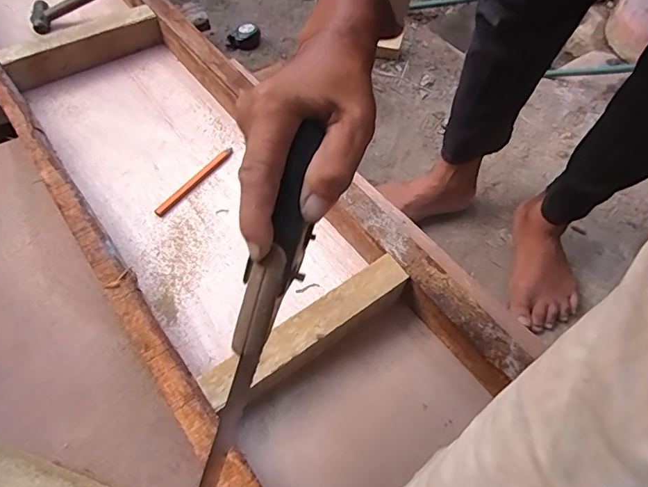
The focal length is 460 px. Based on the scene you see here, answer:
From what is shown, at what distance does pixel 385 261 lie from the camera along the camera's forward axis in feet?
1.68

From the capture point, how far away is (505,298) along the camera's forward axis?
75.2 cm

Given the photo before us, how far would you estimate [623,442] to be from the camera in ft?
0.57

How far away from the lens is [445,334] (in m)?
0.51

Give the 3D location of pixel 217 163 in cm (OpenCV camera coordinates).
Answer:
(-15.3, -11.4, 63.8)

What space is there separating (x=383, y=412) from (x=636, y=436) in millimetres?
325

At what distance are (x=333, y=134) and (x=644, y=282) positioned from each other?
158mm

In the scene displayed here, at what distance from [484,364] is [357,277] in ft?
0.50

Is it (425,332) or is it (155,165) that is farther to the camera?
(155,165)

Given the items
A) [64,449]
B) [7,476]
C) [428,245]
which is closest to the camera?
[7,476]

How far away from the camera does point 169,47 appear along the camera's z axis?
2.495ft

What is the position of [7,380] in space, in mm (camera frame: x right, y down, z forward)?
(-325, 140, 453)

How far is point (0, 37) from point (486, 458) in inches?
38.76

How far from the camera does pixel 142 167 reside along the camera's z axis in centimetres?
62.6

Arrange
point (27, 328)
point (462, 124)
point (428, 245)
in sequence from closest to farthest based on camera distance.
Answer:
point (27, 328)
point (428, 245)
point (462, 124)

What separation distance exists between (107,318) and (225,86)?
0.37m

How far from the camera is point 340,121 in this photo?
10.15 inches

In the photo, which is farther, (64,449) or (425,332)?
(425,332)

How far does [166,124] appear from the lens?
67.9cm

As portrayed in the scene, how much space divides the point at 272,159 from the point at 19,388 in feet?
1.31

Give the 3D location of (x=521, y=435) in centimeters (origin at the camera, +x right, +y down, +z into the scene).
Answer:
(8.7, 8.5, 21.0)

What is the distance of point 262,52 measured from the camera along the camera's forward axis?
1.08 meters

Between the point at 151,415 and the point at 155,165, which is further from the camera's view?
the point at 155,165
